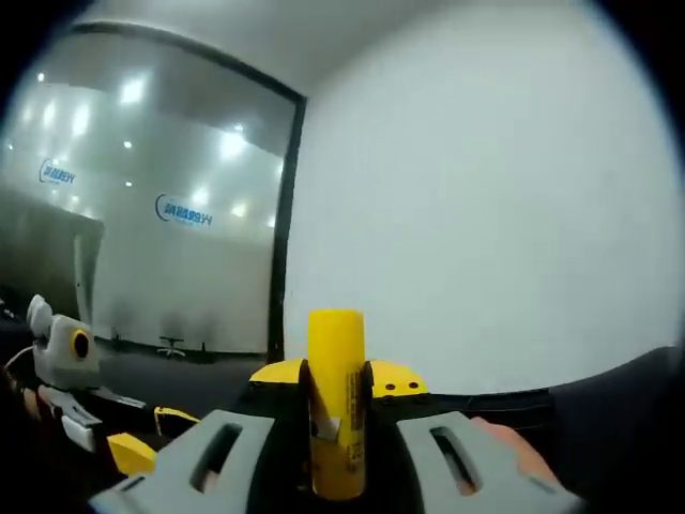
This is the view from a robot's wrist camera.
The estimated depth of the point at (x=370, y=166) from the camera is 72.2 cm.
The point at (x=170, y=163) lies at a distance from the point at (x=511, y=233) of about 111.5 cm.
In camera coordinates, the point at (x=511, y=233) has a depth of 38.6 cm.
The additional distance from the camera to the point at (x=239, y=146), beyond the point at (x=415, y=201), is 32.4 cm.
